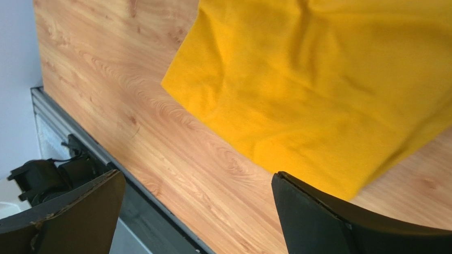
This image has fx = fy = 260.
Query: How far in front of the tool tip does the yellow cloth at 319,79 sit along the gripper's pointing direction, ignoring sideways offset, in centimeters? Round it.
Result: About 8 centimeters.
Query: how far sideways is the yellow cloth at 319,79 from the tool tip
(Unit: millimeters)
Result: 92 millimeters right.
